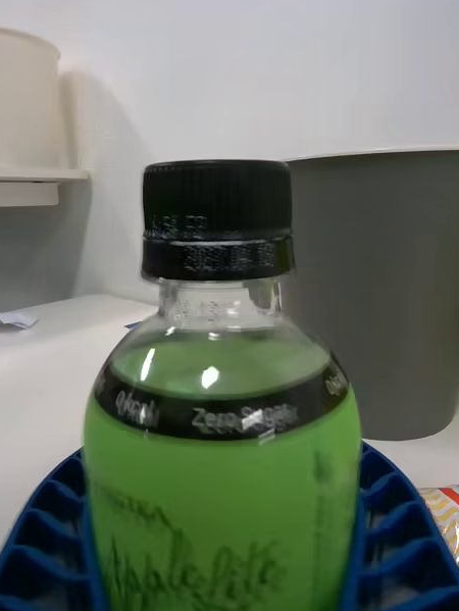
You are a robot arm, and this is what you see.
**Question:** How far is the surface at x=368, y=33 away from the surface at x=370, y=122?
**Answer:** 0.089m

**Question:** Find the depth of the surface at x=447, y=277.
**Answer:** 0.291m

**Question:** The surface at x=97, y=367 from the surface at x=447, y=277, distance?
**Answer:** 0.397m

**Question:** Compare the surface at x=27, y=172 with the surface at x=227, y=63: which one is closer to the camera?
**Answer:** the surface at x=227, y=63

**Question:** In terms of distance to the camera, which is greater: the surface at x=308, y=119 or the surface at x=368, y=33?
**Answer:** the surface at x=308, y=119

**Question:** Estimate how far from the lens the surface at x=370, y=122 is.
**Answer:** 0.439m

